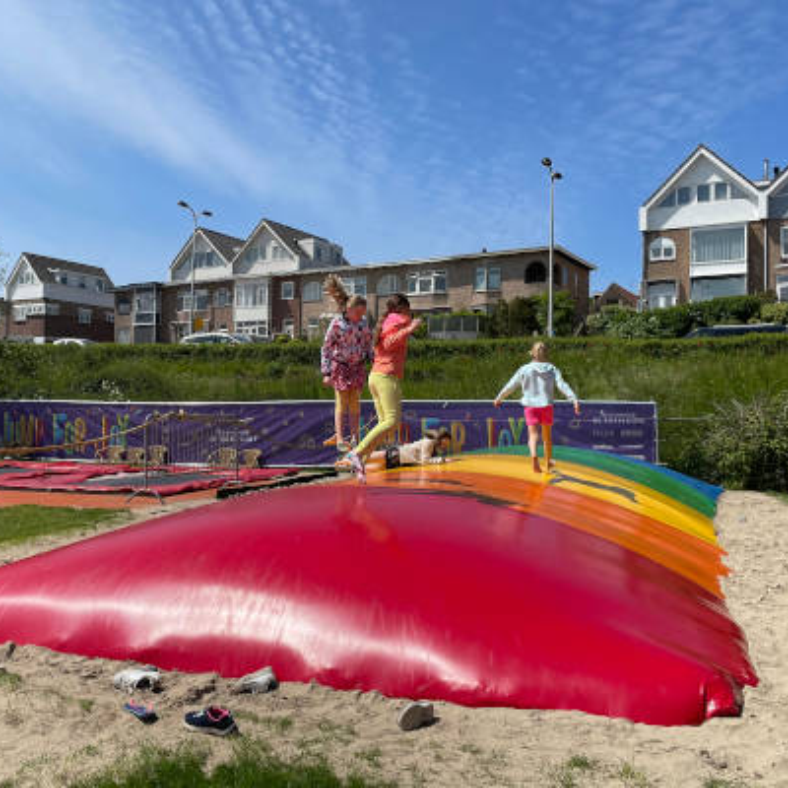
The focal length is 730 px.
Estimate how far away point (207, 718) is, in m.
3.232
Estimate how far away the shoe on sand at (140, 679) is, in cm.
376.8
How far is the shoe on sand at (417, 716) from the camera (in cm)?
326.6
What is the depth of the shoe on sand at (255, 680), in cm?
366.8
